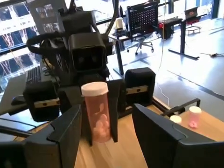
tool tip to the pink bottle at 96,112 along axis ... 3.9 centimeters
